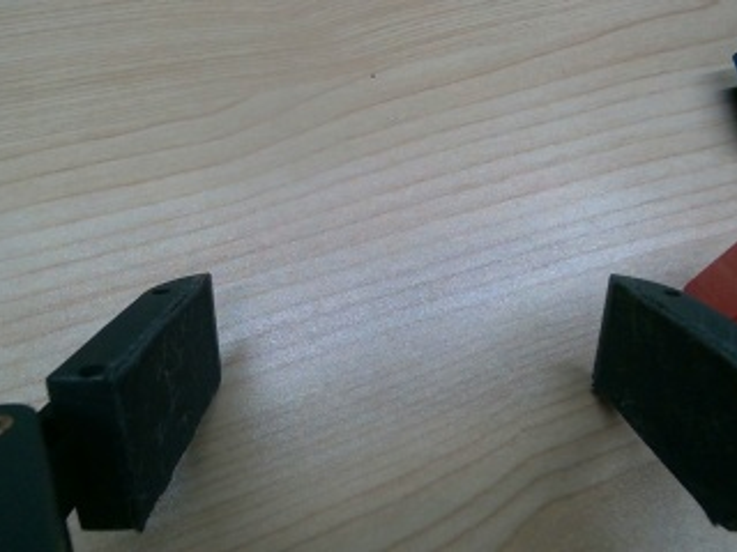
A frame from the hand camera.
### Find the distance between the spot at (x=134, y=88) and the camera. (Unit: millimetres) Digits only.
143

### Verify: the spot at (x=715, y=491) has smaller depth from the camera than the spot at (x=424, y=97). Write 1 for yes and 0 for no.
1

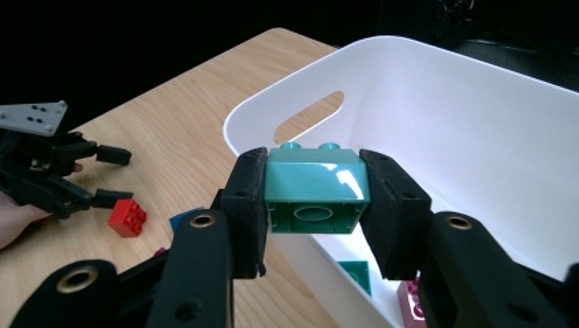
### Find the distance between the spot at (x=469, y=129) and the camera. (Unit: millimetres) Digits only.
245

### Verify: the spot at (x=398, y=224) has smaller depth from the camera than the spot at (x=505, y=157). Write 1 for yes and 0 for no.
1

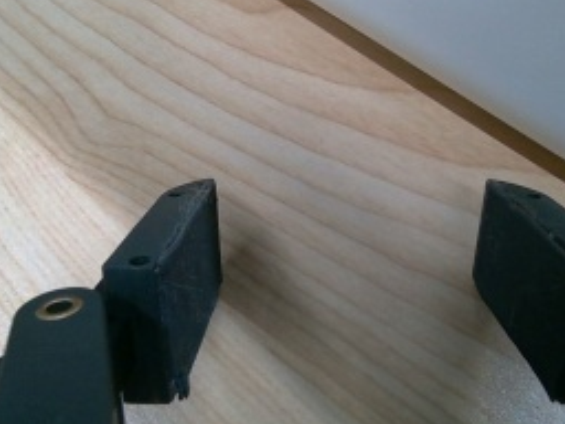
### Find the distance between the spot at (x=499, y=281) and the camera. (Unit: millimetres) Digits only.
84

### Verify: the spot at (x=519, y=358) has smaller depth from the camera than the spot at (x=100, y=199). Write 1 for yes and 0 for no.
1

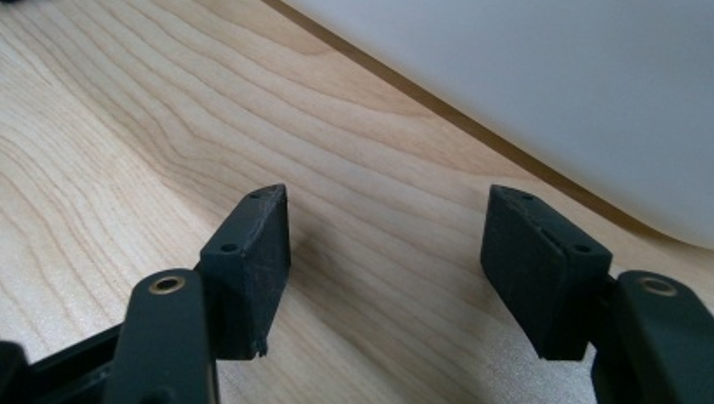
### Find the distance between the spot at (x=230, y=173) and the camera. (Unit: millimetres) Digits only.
121

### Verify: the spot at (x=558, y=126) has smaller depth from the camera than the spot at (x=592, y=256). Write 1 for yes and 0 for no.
0

